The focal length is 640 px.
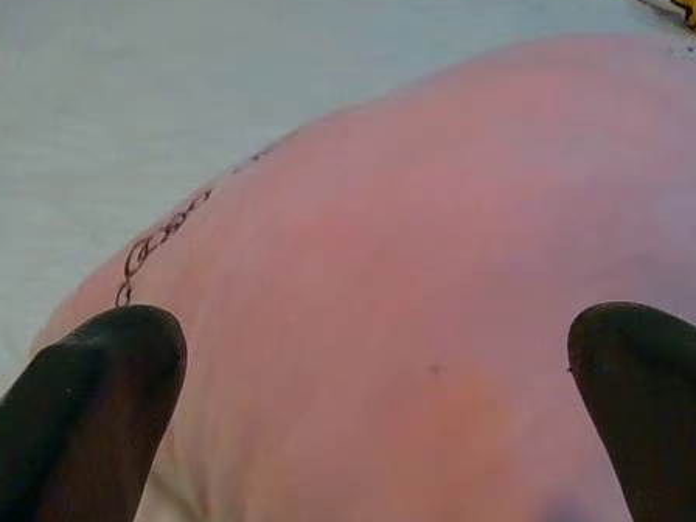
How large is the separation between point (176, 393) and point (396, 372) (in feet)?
0.259

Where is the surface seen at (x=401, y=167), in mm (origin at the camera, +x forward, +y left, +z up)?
(213, -18, 31)

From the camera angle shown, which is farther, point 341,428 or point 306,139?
point 306,139

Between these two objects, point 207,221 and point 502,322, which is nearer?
point 502,322

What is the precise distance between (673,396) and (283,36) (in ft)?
2.197

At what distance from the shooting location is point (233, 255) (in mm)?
214

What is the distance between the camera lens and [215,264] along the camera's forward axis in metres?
0.216

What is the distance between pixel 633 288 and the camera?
18.1cm

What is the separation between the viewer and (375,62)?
63.3 cm

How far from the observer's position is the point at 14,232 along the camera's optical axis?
1.343 ft

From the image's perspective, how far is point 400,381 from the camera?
16.9 cm

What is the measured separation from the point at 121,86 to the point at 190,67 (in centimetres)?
7.1

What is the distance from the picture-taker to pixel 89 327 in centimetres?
8.8

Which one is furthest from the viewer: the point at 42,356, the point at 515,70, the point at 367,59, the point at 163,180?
the point at 367,59

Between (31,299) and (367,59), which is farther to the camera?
(367,59)

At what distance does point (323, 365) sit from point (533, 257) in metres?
0.067

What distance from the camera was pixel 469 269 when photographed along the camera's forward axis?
0.587 ft

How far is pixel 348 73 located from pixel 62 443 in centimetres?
58.5

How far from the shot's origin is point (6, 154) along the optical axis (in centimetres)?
48.9

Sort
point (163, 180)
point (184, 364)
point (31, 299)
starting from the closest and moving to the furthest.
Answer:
point (184, 364) < point (31, 299) < point (163, 180)

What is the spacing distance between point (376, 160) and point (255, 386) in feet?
0.288

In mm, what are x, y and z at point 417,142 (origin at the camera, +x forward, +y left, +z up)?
(224, -24, 41)

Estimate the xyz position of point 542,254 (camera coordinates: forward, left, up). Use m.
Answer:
(0.181, -0.055, 0.002)
